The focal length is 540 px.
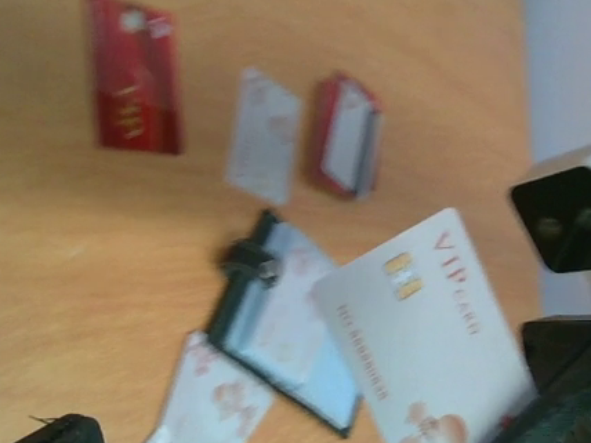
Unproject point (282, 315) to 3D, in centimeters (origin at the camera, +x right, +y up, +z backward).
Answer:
(-0.8, -6.1, -35.1)

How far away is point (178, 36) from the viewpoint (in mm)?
338

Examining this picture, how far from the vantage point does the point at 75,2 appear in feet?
0.962

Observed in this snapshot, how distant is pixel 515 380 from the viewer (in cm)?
15.5

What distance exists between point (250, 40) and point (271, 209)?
0.384 feet

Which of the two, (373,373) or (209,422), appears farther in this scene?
(209,422)

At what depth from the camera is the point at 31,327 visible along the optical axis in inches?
10.03

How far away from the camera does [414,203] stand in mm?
515

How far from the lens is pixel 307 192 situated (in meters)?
0.405

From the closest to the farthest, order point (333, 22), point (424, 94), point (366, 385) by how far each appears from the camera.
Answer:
point (366, 385) → point (333, 22) → point (424, 94)

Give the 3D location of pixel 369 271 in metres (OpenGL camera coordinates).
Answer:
(0.019, -0.013, -0.140)

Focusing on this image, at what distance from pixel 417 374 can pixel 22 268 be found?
19.7 centimetres

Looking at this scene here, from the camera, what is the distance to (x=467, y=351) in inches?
5.87

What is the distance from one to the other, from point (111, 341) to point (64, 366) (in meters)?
0.026

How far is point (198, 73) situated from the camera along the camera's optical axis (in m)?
0.345

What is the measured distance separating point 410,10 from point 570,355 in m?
0.460

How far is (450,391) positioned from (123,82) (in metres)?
0.245

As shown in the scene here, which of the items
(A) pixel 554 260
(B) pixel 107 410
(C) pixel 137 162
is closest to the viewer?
(A) pixel 554 260

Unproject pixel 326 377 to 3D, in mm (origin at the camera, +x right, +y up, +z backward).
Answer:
(22, -112, -381)

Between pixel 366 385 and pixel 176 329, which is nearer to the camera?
pixel 366 385

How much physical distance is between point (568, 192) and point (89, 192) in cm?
22.5

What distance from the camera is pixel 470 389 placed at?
147 millimetres

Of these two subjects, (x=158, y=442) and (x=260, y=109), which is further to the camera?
(x=260, y=109)
